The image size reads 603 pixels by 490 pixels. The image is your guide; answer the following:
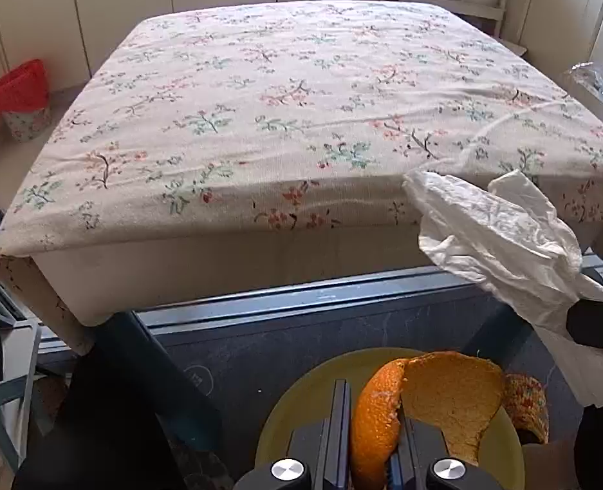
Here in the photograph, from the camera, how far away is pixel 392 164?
226 mm

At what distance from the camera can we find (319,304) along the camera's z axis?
0.678 m

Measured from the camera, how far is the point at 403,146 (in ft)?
0.789

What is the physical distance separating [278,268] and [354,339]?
0.432m

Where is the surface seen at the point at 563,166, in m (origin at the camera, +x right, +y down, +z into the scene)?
(0.179, -0.061, 0.231)

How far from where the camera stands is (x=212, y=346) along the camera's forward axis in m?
0.630

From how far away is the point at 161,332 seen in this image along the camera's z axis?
2.130ft

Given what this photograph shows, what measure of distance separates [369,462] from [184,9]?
1510mm

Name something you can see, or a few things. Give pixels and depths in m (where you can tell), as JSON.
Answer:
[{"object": "tissue", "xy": [498, 246], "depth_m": 0.139}, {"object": "yellow bin", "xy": [285, 421]}, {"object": "red-lined small bin", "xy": [20, 98]}, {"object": "floral cloth", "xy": [297, 118], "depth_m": 0.270}]

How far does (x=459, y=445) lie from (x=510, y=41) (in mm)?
1402

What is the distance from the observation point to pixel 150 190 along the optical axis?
8.45 inches

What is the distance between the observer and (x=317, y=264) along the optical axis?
238mm

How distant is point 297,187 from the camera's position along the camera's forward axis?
0.705 ft

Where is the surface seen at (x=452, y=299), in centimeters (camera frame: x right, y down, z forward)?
(27.3, 9.6, 68.2)

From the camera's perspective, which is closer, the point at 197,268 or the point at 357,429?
the point at 357,429

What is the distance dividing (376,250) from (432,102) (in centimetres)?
13.9

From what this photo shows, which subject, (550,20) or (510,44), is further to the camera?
(510,44)

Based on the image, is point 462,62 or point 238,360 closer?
point 462,62
